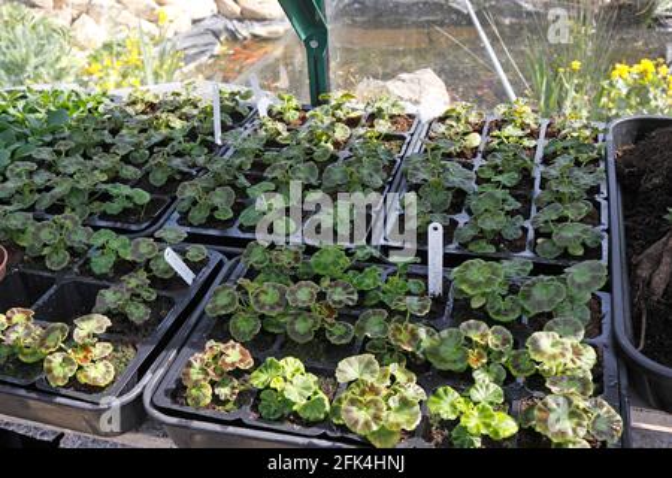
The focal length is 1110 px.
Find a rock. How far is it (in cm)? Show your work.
Position in the image: (411, 91)
Edge pixels: (359, 85), (450, 97)
Apparent size = sqrt((450 - 359)^2 + (97 - 85)^2) = 92 px
Actual size ≈ 17.9 cm
Distance from the camera = focal length * actual size / apparent size = 1110 * 17.9 / 92 = 216.0 cm
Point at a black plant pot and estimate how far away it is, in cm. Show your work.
Position in the image: (332, 435)
Edge pixels: (144, 395), (614, 363)
Apparent size = sqrt((614 - 144)^2 + (395 - 363)^2) = 471 px
Actual size ≈ 38.5 cm
Distance from the camera = focal length * actual size / apparent size = 1110 * 38.5 / 471 = 90.7 cm
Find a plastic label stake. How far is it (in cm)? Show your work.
Position in the image: (435, 259)
Edge pixels: (435, 223), (435, 296)
Apparent size = 296 - 223 = 73 px
Actual size ≈ 6.5 cm
Distance from the camera = focal length * actual size / apparent size = 1110 * 6.5 / 73 = 98.8 cm
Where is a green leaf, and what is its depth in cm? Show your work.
Position in the image: (357, 369)
Edge pixels: (336, 374), (380, 366)
Apparent size = sqrt((380 - 336)^2 + (374 - 366)^2) = 45 px
Actual size ≈ 3.6 cm
Distance from the camera = focal length * actual size / apparent size = 1110 * 3.6 / 45 = 88.8 cm
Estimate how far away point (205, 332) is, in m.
1.000
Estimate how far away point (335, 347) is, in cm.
98.5
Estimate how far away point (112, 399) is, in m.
0.920
